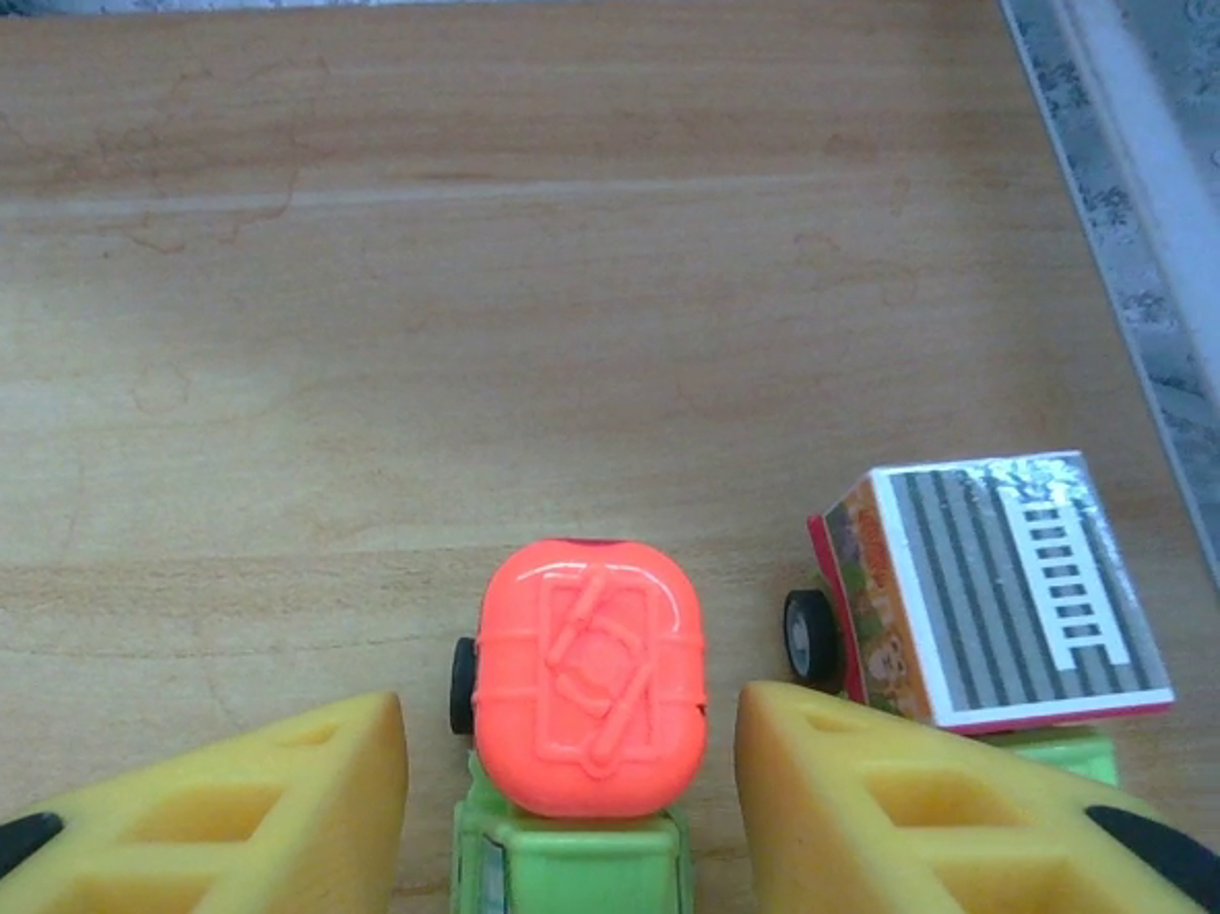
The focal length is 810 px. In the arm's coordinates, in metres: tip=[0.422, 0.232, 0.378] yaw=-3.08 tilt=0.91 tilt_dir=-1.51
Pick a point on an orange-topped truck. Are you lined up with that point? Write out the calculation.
Orange-topped truck: at (591, 686)
Where the gripper would land, going straight down: (571, 724)
Offset right in the picture ≈ 0.002 m
Offset up in the picture ≈ 0.003 m
Picture right, in the arm's axes = (cos(yaw), sin(yaw)) = (cos(-3.08), sin(-3.08)) = (-0.998, -0.062)
Picture up, in the arm's axes = (-sin(yaw), cos(yaw)) = (0.062, -0.998)
Move = offset right * picture right + offset up * picture up = 0.002 * (-0.998, -0.062) + 0.003 * (0.062, -0.998) = (-0.002, -0.003) m
New position = tip + move = (0.422, 0.232) + (-0.002, -0.003) = (0.420, 0.229) m
Distance to move = sqrt((-0.002)^2 + (-0.003)^2) = 0.004 m
Lined up (within 0.02 m)? 0.004 < 0.02, so yes
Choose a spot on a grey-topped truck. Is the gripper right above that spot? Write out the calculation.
Grey-topped truck: at (993, 593)
Where the gripper would land, going straight down: (571, 724)
Offset right in the picture ≈ 0.047 m
Offset up in the picture ≈ 0.011 m
Picture right, in the arm's axes = (cos(yaw), sin(yaw)) = (cos(-3.08), sin(-3.08)) = (-0.998, -0.062)
Picture up, in the arm's axes = (-sin(yaw), cos(yaw)) = (0.062, -0.998)
Move = offset right * picture right + offset up * picture up = 0.047 * (-0.998, -0.062) + 0.011 * (0.062, -0.998) = (-0.046, -0.014) m
New position = tip + move = (0.422, 0.232) + (-0.046, -0.014) = (0.376, 0.218) m
Distance to move = sqrt((-0.046)^2 + (-0.014)^2) = 0.048 m
Lined up (within 0.02 m)? 0.048 >= 0.02, so no
